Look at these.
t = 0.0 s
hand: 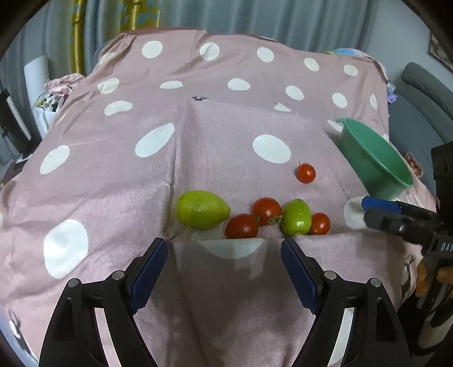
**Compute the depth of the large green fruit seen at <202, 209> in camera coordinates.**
15 cm

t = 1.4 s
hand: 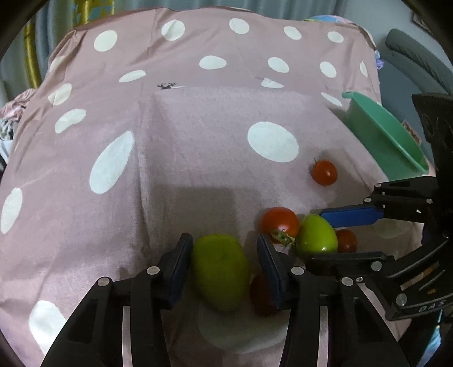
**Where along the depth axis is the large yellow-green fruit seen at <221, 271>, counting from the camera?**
9 cm

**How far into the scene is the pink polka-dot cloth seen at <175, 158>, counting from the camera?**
16 cm

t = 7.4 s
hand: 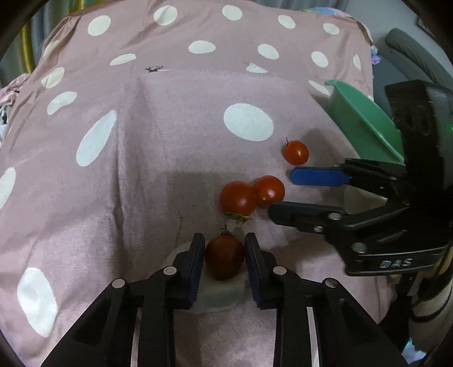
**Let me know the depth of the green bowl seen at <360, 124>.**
17 cm

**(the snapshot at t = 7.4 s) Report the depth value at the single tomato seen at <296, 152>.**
18 cm

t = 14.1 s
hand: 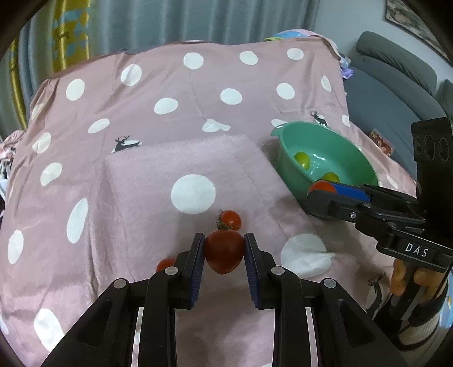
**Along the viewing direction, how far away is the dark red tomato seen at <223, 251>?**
10 cm

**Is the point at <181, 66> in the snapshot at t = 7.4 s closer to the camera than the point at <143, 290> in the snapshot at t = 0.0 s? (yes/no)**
no

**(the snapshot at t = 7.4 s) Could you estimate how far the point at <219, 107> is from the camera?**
21 cm

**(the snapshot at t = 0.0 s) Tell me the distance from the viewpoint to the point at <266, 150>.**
27 cm

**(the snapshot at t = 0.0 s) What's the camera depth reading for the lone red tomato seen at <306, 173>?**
23 cm

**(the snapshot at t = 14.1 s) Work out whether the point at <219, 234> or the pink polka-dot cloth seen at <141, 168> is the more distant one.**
the pink polka-dot cloth seen at <141, 168>

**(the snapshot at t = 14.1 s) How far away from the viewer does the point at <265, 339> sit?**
13 cm

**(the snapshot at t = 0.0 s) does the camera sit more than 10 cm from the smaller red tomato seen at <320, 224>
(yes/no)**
yes

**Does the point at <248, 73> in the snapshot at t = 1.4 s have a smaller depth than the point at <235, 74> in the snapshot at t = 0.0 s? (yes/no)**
yes

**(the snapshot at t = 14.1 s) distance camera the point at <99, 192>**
21 cm

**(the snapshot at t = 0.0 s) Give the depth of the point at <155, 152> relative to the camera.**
21 cm

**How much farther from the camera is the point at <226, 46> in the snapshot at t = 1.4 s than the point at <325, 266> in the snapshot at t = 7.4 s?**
23 cm

